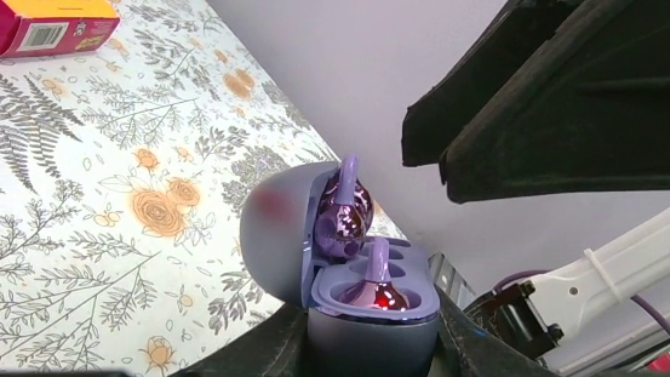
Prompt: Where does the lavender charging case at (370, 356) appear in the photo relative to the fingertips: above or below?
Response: below

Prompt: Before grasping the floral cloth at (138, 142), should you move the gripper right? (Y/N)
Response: N

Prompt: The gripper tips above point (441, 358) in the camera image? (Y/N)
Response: Y

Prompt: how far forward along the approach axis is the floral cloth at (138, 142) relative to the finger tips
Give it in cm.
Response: approx. 22.4 centimetres

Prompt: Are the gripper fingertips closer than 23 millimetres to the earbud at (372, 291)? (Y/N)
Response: N

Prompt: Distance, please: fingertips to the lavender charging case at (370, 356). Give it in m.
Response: approx. 0.061 metres

